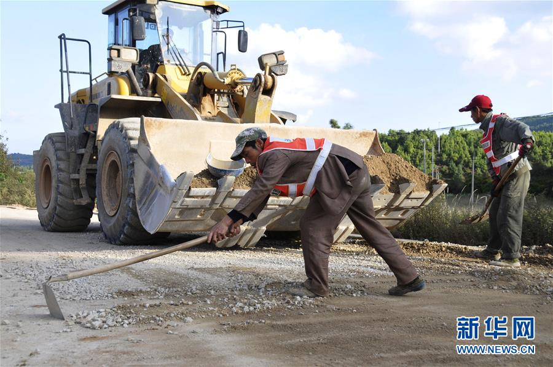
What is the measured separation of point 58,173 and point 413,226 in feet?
18.7

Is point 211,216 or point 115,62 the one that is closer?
point 211,216

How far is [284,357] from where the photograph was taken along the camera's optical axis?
346 cm

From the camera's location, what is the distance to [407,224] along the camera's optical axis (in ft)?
35.0

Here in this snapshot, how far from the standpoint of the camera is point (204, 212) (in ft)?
21.8

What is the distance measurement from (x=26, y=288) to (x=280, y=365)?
280cm

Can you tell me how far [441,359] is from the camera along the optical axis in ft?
11.3

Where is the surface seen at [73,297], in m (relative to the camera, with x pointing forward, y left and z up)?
(4.84, 1.54, -0.87)

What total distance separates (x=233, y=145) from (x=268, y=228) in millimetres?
1050

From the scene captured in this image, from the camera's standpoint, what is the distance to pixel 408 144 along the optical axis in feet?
125

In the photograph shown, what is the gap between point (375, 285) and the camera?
5500mm

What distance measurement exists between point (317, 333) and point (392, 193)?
11.8 feet

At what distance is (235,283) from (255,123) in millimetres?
2787

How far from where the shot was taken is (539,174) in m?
26.3

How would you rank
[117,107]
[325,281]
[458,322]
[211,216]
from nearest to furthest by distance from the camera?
[458,322] < [325,281] < [211,216] < [117,107]

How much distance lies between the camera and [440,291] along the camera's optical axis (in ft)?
17.1

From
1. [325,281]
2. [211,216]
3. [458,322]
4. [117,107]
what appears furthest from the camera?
[117,107]

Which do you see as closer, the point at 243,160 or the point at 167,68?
the point at 243,160

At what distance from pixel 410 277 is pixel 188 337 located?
1.98 m

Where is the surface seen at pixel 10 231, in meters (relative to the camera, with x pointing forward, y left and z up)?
(10.06, 4.20, -0.75)

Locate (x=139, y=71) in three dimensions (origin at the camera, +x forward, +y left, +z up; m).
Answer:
(9.47, 2.03, 1.67)

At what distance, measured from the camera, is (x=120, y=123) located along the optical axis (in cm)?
777
